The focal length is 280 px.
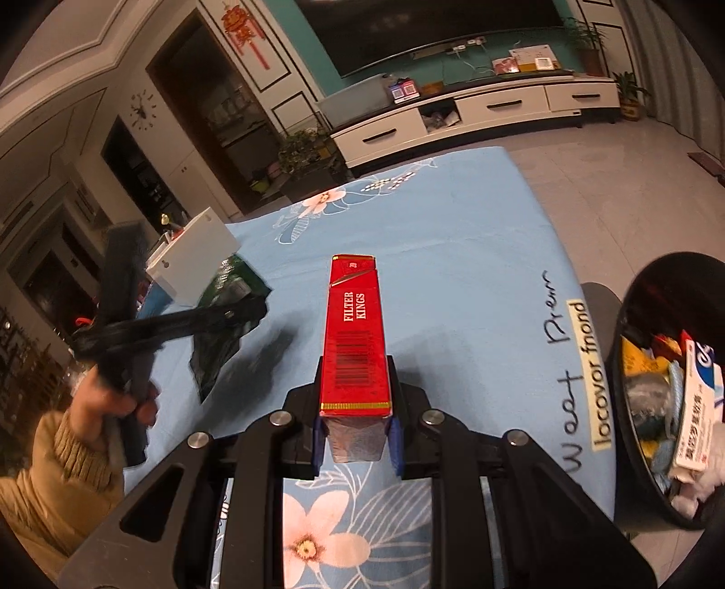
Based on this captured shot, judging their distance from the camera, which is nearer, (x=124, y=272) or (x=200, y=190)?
(x=124, y=272)

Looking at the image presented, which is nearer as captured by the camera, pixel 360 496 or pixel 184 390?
pixel 360 496

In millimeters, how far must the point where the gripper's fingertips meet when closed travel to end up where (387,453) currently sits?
72

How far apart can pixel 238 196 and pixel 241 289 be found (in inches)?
115.61

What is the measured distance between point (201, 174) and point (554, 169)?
119.42 inches

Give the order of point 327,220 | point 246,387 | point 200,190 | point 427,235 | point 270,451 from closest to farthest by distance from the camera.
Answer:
1. point 270,451
2. point 246,387
3. point 427,235
4. point 327,220
5. point 200,190

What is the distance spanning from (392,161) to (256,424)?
1913 mm

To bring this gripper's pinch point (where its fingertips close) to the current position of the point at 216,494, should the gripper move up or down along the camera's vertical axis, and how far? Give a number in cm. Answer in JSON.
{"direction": "down", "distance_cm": 2.0}

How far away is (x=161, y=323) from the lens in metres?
0.156

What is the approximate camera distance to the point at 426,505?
0.122m

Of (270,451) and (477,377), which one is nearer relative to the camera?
(270,451)

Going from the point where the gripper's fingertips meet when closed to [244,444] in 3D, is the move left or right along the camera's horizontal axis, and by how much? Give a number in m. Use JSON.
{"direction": "left", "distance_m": 0.033}

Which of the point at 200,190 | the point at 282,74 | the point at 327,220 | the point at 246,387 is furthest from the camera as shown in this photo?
the point at 200,190

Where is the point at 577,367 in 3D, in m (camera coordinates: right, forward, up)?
(0.137, 0.131, -0.045)

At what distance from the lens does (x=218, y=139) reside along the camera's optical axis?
2420mm

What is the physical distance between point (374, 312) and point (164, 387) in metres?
0.398

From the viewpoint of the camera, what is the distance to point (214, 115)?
251.6 cm

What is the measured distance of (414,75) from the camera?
1433mm

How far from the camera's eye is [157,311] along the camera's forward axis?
1.777ft

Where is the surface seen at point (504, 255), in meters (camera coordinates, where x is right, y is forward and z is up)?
(0.129, 0.224, 0.035)

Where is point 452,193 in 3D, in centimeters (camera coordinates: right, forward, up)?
(12.3, 33.4, 13.3)

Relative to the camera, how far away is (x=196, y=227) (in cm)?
49.0

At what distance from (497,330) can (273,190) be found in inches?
126.72

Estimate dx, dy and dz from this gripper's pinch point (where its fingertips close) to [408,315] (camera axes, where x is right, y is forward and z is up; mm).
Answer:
(41, 101, 19)

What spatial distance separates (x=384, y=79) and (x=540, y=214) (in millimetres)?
1721

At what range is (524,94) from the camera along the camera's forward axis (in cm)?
110.8

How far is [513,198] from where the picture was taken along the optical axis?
0.271 meters
